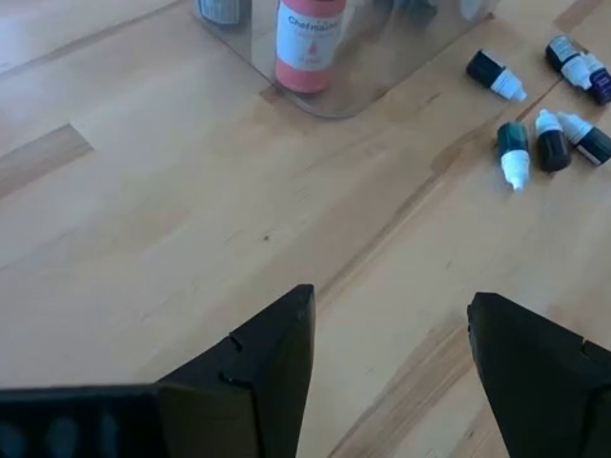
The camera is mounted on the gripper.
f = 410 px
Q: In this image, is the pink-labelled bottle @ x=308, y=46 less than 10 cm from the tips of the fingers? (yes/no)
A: no
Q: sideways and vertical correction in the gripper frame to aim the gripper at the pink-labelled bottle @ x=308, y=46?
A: left: 3.9 cm / up: 7.5 cm
